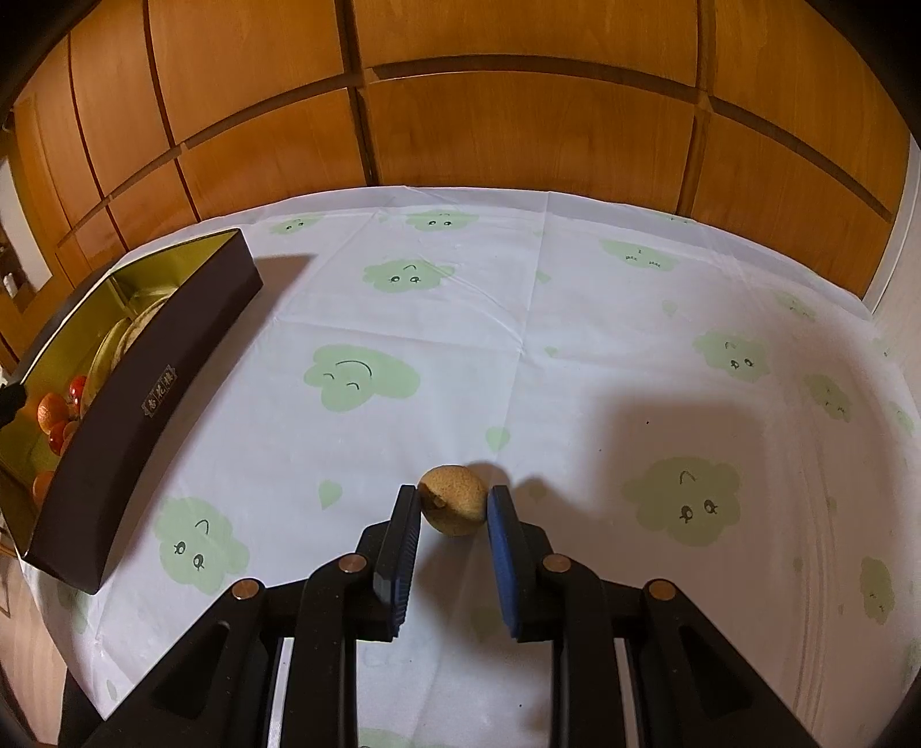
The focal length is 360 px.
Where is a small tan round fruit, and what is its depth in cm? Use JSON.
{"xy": [453, 499], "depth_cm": 12.2}
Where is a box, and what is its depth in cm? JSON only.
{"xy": [150, 392], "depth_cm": 15.3}
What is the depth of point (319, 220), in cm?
32.8
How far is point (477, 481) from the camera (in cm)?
12.8
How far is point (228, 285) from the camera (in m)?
0.21
